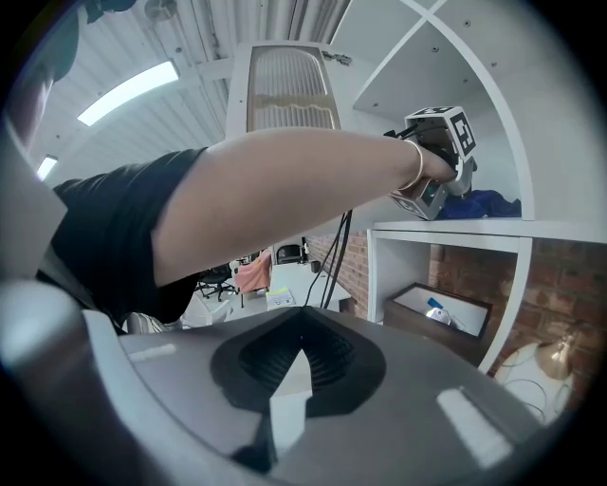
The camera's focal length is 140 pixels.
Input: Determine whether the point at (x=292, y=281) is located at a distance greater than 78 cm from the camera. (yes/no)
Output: yes
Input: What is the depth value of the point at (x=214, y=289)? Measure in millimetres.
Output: That's 2735 mm.
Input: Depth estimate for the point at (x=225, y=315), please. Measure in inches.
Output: The point at (x=225, y=315) sits about 50.8 in away.
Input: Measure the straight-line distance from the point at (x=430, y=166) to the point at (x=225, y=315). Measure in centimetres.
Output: 176.0 cm or so.
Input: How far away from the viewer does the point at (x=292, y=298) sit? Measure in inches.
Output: The depth is 41.1 in.
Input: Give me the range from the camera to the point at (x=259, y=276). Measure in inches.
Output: That's 95.2 in.
